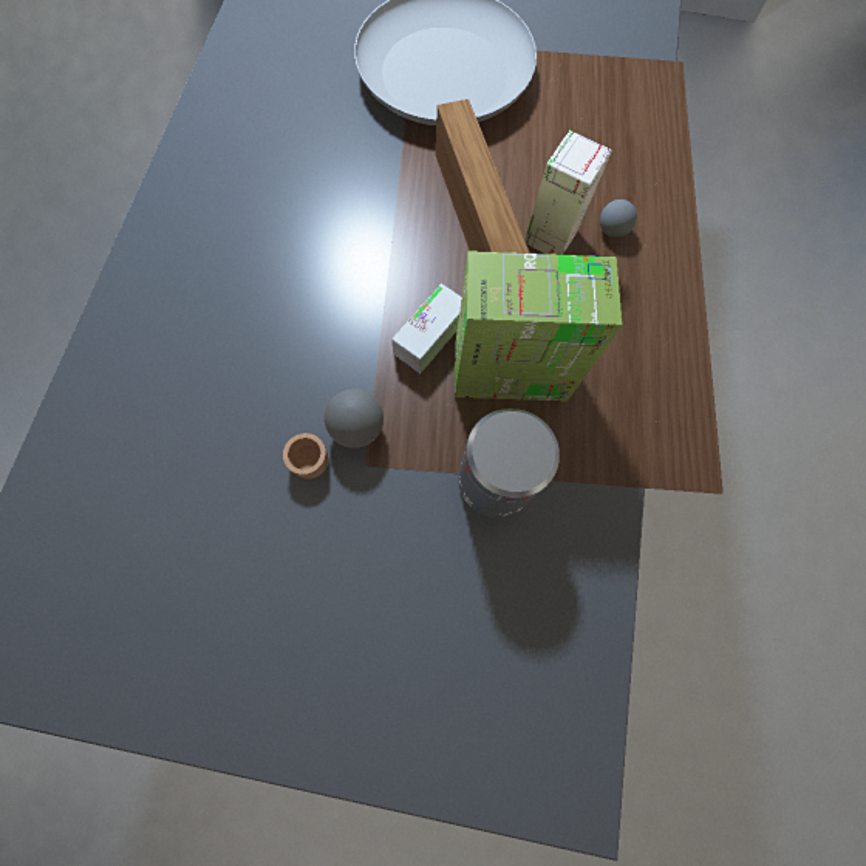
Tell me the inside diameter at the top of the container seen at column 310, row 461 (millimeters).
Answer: 31
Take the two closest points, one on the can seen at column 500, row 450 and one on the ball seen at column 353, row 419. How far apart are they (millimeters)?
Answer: 83
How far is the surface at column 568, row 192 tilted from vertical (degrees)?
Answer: 0
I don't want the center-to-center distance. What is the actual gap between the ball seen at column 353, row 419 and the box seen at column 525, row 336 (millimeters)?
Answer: 76
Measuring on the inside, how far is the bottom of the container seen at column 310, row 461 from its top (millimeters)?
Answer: 23
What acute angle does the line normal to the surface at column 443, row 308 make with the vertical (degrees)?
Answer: 0
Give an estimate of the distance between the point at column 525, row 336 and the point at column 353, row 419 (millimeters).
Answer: 171
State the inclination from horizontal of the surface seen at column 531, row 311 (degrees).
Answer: 0
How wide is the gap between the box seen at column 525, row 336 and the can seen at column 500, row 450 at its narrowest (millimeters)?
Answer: 50
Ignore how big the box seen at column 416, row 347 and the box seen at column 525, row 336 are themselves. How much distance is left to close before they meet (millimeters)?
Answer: 8
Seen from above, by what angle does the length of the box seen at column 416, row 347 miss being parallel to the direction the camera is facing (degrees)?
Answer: 34
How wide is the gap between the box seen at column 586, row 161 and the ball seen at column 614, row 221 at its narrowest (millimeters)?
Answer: 20
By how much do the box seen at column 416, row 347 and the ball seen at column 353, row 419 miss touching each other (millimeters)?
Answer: 57
